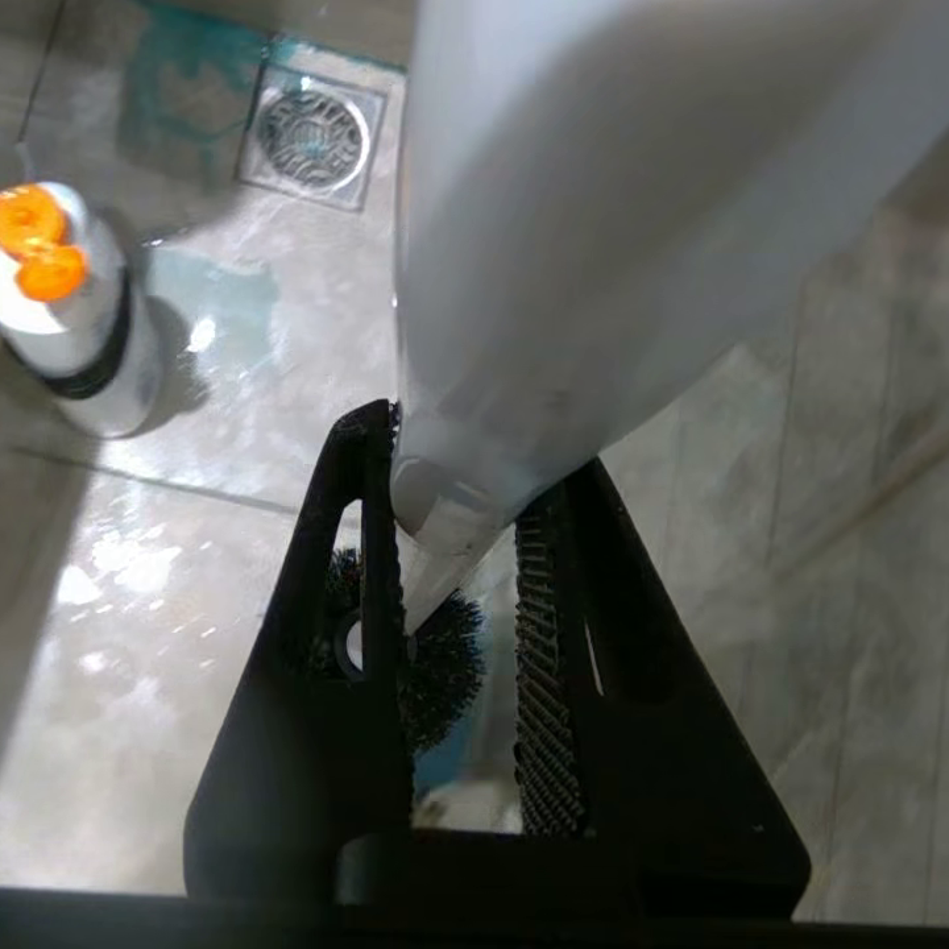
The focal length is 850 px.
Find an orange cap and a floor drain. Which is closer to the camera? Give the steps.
Orange cap: at (53, 273), depth: about 34.7 cm
Floor drain: at (313, 136), depth: about 65.7 cm
Compare the depths: 34.7 < 65.7
Answer: orange cap
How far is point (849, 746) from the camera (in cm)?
62.7
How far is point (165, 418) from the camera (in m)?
0.624
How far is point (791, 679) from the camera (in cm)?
63.2
